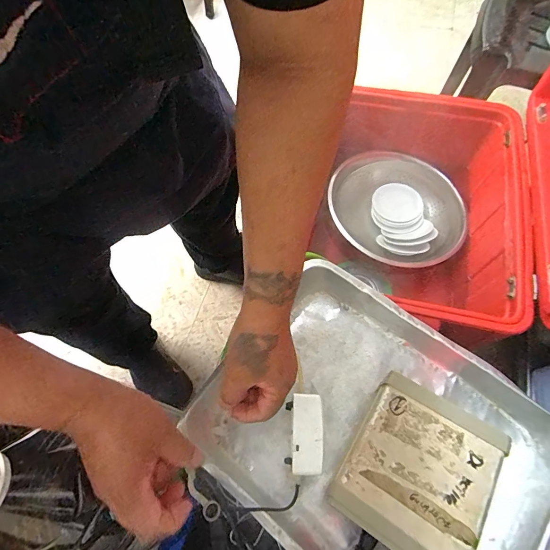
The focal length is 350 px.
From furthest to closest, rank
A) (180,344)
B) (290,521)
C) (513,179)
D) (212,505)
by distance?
(180,344)
(513,179)
(290,521)
(212,505)

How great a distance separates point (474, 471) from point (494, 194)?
659mm

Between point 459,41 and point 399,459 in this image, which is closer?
point 399,459

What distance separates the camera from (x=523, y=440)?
1.541 feet

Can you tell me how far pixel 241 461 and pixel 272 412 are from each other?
164 millimetres

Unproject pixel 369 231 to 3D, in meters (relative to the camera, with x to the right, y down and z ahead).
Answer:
(0.264, -0.120, 0.963)

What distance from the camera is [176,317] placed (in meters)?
1.005

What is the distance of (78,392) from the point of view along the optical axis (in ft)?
0.957

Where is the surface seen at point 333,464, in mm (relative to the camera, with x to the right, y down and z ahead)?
(79, 256, 466)

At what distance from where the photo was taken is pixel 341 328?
54.8 cm

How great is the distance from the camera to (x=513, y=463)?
473 mm

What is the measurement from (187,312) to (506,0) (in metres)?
1.225

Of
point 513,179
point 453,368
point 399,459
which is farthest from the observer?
point 513,179

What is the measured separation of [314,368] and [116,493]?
0.306 meters

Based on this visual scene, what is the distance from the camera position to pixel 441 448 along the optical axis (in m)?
0.397

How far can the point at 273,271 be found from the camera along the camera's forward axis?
322 millimetres

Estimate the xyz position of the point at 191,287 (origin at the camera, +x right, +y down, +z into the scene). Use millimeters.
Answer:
(-257, 37, 1059)

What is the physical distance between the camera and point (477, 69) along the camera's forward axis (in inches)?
34.94

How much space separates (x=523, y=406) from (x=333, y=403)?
0.243 meters

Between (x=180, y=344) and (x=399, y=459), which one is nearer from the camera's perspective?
(x=399, y=459)

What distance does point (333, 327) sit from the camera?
1.800ft

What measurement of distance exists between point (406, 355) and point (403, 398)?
4.31 inches

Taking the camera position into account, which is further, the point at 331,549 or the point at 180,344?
the point at 180,344
